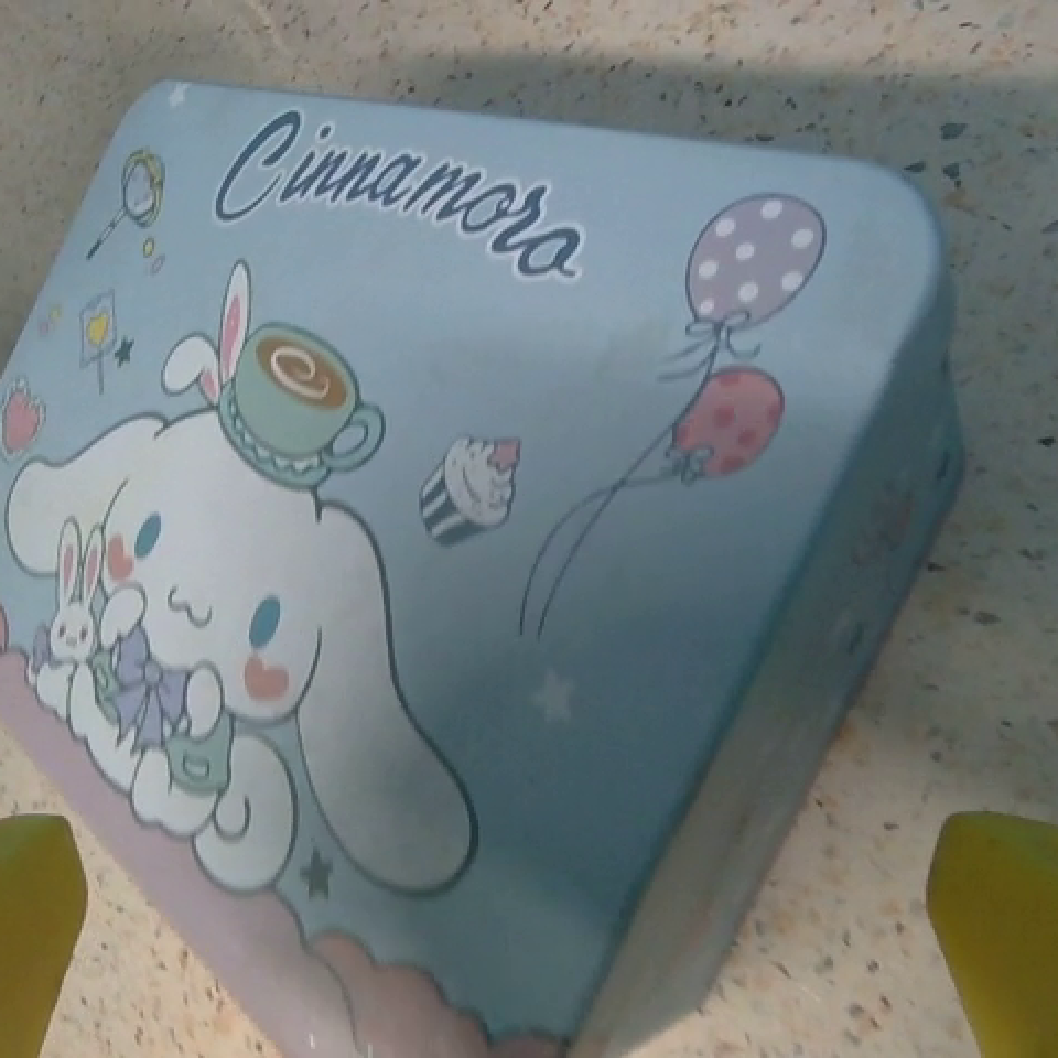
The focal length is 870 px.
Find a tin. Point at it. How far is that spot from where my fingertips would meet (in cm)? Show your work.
Where the fingertips would meet: at (503, 858), depth ≈ 9.3 cm
Tin: at (444, 552), depth ≈ 11.4 cm
Ahead = object depth − fingertip depth = 11.4 − 9.3 = 2.1 cm
Right of the fingertips ≈ -0.7 cm
Down from the fingertips ≈ -3.3 cm
Distance = √(ahead² + right² + down²) = √(2.1² + (-0.7)² + (-3.3)²) = 4.0 cm
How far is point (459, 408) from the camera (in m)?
0.118
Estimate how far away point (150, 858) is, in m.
0.130
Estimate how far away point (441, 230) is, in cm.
12.7
